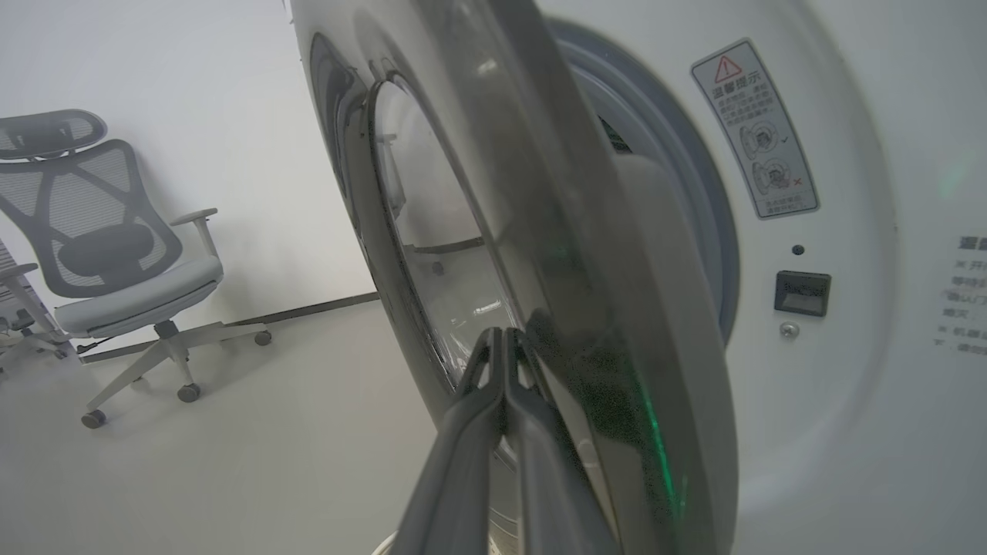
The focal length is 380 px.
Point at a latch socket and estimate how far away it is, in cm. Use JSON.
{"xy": [802, 293], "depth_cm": 17.5}
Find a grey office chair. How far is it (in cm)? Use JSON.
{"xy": [116, 254], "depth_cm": 135.8}
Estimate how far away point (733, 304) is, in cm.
20.2
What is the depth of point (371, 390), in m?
1.017
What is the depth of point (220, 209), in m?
1.503
